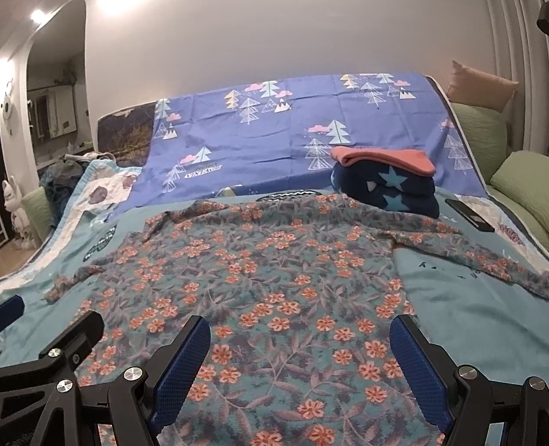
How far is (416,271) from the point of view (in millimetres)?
285

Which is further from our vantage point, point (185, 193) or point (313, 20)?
point (313, 20)

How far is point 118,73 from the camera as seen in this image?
140.7 cm

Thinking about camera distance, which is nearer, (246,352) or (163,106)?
(246,352)

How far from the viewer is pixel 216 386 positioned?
0.580 feet

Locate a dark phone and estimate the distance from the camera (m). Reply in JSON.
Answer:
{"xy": [469, 214], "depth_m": 0.533}

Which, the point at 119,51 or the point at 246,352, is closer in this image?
the point at 246,352

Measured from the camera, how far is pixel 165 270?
0.36 m

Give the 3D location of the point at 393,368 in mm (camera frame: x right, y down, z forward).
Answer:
(92, 113, 173)

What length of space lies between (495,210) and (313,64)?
1131mm

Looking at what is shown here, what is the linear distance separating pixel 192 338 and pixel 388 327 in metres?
0.19

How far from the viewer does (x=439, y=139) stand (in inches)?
36.46

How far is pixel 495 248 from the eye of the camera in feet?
1.30

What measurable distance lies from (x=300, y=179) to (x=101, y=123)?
130.7 centimetres

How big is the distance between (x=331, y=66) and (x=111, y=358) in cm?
148.4

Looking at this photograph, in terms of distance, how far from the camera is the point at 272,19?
1180 millimetres

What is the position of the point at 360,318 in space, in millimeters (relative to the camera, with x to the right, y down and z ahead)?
(80, 90, 232)

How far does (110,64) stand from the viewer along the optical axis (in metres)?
1.39
